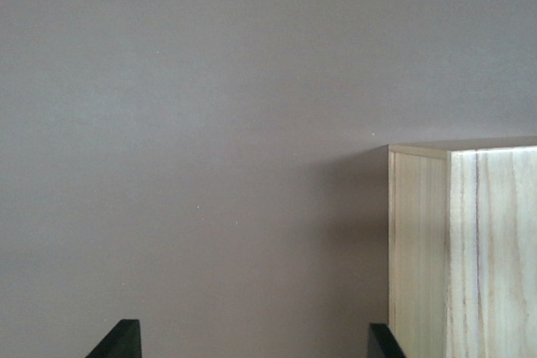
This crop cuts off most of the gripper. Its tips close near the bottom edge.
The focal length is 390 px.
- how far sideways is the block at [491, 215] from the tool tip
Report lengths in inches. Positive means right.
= +9.5
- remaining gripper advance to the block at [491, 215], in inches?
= 10.2
